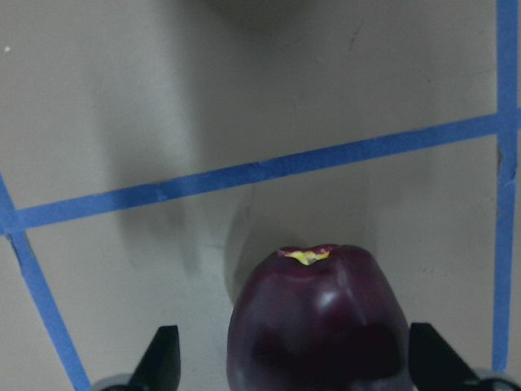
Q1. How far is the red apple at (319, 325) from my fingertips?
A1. 0.7 in

